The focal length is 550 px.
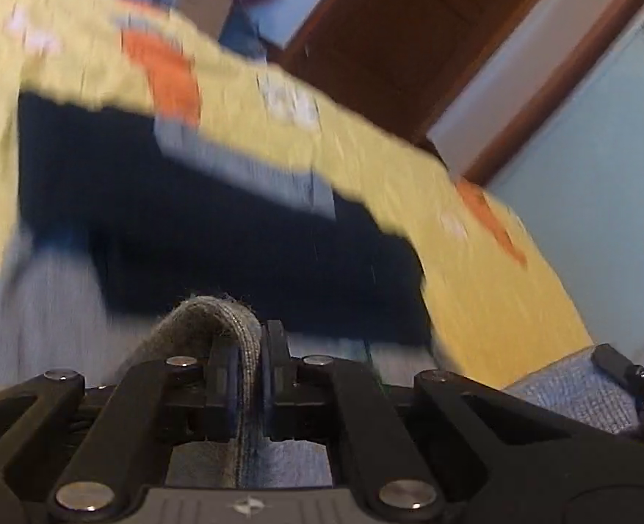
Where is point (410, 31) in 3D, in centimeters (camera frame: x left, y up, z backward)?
(-43.7, 106.0, -240.4)

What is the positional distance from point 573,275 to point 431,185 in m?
0.718

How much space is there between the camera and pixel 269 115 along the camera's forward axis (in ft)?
2.023

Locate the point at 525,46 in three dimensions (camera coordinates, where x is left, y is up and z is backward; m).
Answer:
(-1.035, 1.022, -2.443)

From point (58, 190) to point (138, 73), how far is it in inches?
8.95

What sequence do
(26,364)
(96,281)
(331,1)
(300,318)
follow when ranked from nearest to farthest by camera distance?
1. (26,364)
2. (96,281)
3. (300,318)
4. (331,1)

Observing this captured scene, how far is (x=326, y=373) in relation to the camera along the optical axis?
10.4 cm

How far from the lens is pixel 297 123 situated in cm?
65.0

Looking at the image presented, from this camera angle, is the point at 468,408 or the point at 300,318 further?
the point at 300,318

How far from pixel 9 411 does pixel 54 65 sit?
422 millimetres

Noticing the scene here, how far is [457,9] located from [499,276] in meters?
2.039

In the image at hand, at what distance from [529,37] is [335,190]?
7.619 ft

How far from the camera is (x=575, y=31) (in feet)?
7.291

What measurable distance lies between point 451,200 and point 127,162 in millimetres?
563

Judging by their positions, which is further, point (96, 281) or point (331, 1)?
point (331, 1)

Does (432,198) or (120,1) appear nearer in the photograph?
(120,1)

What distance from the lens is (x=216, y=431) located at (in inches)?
3.90

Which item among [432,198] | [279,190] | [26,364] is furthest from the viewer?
[432,198]

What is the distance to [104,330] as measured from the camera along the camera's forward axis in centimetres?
29.6

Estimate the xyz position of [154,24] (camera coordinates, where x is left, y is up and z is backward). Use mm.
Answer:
(195, 281, -589)

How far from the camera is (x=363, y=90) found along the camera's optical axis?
2.566m

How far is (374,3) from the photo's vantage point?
2.263 metres

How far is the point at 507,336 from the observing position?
2.141ft
